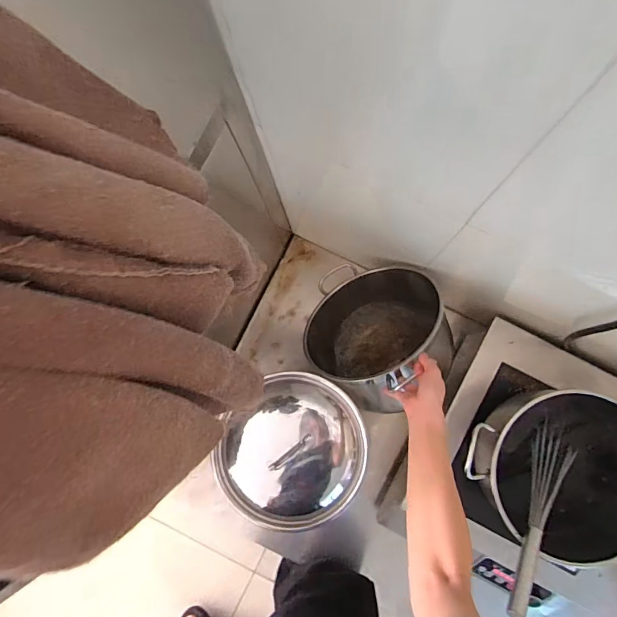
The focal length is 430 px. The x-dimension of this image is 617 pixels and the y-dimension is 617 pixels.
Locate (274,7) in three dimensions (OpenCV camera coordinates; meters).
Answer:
(-0.064, -0.578, 0.854)

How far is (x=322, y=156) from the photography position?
0.973 metres

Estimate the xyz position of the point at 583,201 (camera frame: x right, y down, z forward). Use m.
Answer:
(0.447, -0.173, 0.675)

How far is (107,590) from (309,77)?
4.671 feet

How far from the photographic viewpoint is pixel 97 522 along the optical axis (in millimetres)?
199

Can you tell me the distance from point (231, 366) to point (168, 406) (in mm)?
56

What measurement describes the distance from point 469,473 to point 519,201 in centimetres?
50.6

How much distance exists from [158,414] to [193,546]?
114.8 centimetres

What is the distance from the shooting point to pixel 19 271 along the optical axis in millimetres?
159

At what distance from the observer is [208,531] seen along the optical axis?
3.871 ft

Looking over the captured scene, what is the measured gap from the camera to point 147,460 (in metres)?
0.219

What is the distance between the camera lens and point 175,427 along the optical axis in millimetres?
236

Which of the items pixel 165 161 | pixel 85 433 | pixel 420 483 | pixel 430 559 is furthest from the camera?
pixel 420 483

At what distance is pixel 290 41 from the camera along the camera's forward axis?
34.81 inches

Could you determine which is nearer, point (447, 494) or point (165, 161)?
point (165, 161)

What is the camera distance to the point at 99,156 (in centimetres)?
19.4

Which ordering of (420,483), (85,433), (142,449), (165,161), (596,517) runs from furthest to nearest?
(596,517) > (420,483) > (165,161) > (142,449) > (85,433)

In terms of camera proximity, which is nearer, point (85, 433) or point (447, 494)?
point (85, 433)

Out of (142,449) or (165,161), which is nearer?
(142,449)

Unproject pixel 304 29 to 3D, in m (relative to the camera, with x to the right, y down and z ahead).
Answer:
(-0.006, -0.545, 0.864)

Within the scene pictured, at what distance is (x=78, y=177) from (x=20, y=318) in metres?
0.056

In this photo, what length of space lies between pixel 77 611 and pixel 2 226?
1466 millimetres

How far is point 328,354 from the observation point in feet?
2.909
